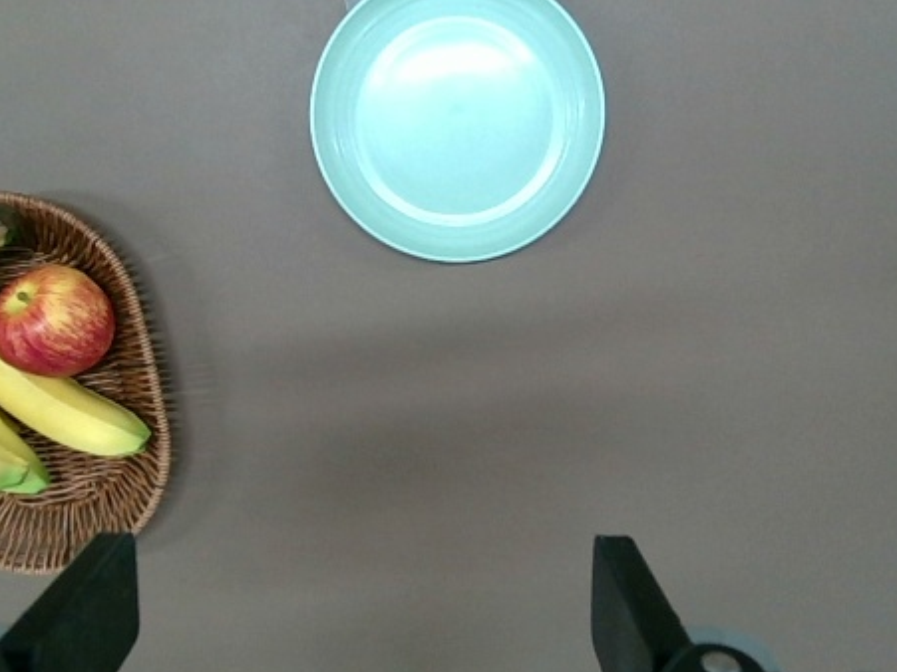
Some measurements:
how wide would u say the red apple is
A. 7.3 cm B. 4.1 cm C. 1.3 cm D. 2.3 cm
A.

